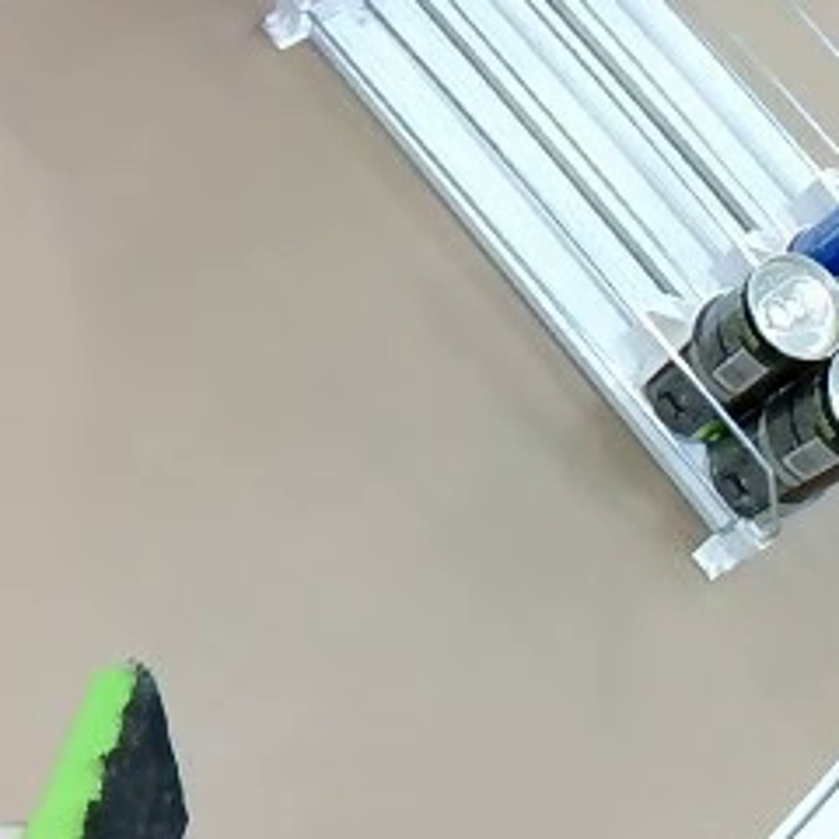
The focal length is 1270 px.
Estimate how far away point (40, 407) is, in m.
0.563
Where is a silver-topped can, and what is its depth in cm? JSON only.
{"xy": [774, 326], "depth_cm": 54.0}
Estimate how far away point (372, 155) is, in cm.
66.3
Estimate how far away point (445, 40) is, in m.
0.699
